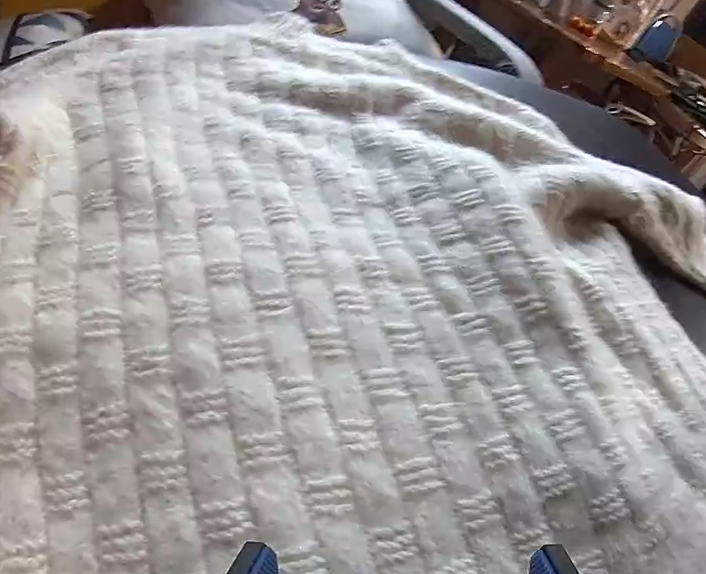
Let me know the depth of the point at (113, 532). 104 millimeters or so.
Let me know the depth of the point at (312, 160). 226 millimeters or so.
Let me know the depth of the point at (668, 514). 140 millimeters or so.
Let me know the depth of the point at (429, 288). 190 millimeters or so.
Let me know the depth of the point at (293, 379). 147 millimeters or so.
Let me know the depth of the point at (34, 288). 139 millimeters or so.
